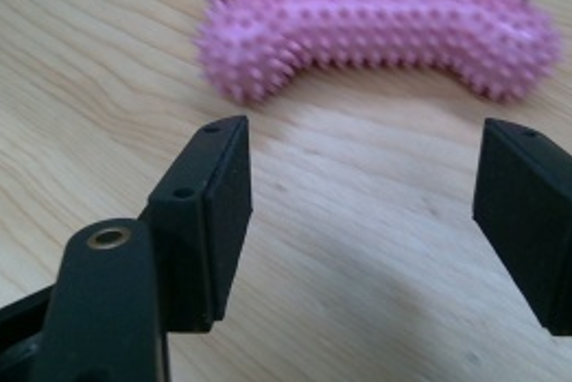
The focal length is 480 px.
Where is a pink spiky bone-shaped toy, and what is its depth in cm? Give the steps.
Location: (453, 18)
Edge pixels: (204, 22), (551, 22)
Span in pixels = 551 − 204 = 347 px
Physical span ≈ 10.9 cm
Depth = focal length × physical span / span in pixels = 480 × 10.9 / 347 = 15.1 cm
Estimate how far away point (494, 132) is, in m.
0.09
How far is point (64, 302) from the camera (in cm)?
5.6
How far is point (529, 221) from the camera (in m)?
0.08
